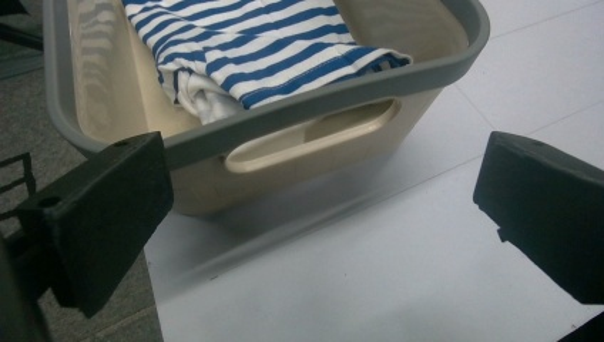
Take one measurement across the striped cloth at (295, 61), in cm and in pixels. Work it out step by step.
Real size ≈ 16.6 cm
Edge pixels: (155, 61), (409, 61)
Size in pixels = 409 - 155 = 254 px
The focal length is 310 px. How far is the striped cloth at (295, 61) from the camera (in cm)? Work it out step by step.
Depth = focal length * real size / size in pixels = 310 * 16.6 / 254 = 20.3 cm
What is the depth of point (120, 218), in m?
0.068
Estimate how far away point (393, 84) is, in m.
0.130
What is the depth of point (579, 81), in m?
0.253
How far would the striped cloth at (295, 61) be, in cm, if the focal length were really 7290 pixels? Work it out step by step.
Depth = focal length * real size / size in pixels = 7290 * 16.6 / 254 = 476.4 cm
